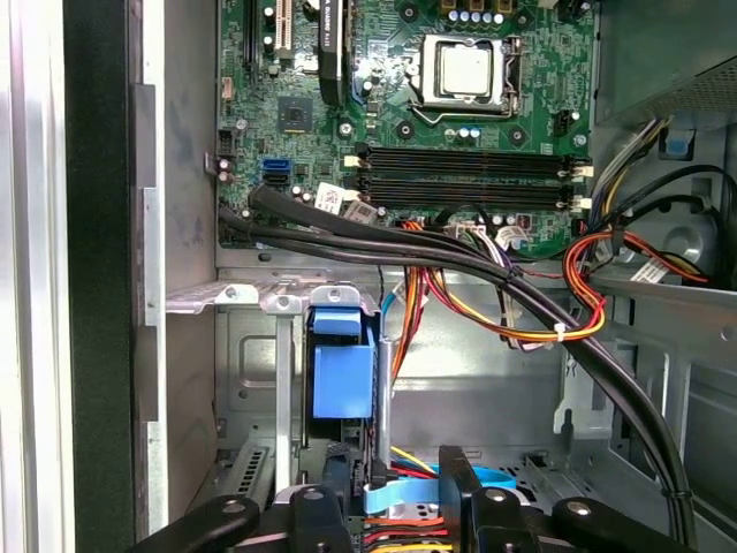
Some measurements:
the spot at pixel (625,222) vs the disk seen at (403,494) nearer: The disk seen at (403,494)
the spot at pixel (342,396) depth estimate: 16.4cm
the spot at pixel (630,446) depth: 30.7cm
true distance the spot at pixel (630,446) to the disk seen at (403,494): 23.8cm
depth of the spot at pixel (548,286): 31.9cm
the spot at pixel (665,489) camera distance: 20.3cm
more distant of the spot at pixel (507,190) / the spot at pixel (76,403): The spot at pixel (507,190)
